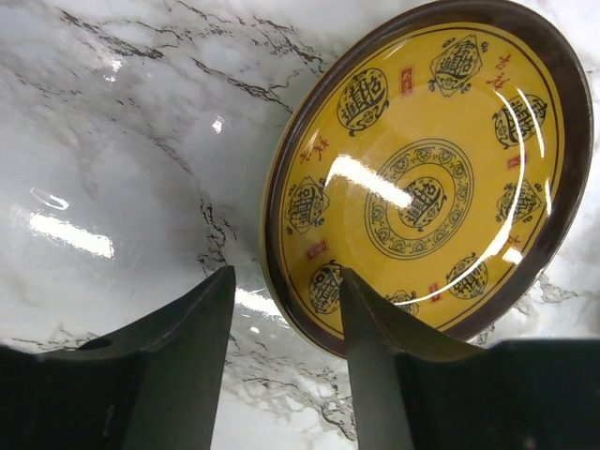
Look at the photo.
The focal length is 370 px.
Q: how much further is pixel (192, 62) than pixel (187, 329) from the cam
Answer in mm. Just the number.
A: 42
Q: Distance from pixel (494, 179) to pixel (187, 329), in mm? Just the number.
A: 149
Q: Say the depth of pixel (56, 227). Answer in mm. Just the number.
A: 133
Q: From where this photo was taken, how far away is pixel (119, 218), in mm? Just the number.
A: 139
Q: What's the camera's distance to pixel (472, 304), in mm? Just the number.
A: 186
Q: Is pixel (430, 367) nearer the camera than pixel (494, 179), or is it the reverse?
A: pixel (430, 367)
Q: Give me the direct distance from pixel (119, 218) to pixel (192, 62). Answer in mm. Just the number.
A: 64
